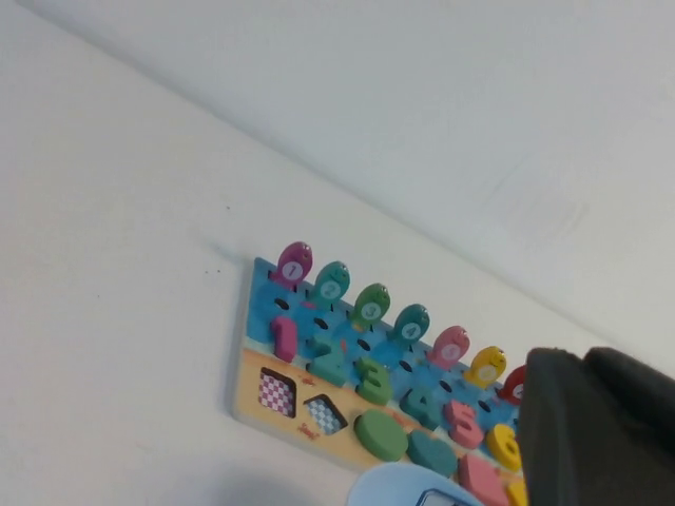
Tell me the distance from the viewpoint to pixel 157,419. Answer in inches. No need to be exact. Approx. 12 in
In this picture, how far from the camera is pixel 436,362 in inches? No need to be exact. Approx. 21 in
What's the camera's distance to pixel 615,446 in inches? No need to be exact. Approx. 3 in
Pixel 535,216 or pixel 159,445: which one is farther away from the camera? Pixel 535,216
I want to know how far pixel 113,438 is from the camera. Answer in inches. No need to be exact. Approx. 11 in
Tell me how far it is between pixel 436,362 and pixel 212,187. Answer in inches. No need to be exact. Approx. 10 in
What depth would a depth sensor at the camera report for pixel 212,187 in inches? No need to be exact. Approx. 23 in
